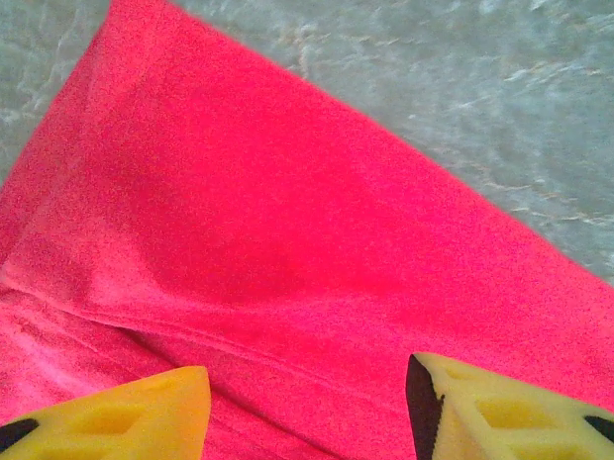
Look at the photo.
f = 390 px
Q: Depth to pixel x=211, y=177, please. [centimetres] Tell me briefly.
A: Relative to the camera, pixel x=211, y=177 sits at a depth of 15.1 cm.
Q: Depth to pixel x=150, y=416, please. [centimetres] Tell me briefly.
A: Relative to the camera, pixel x=150, y=416 sits at a depth of 6.6 cm.
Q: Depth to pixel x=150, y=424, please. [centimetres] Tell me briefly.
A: Relative to the camera, pixel x=150, y=424 sits at a depth of 6.3 cm.
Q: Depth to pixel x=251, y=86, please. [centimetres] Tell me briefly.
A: Relative to the camera, pixel x=251, y=86 sits at a depth of 14.9 cm.
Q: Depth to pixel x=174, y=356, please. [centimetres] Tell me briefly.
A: Relative to the camera, pixel x=174, y=356 sits at a depth of 15.9 cm.
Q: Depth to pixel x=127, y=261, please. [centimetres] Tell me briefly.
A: Relative to the camera, pixel x=127, y=261 sits at a depth of 14.8 cm.
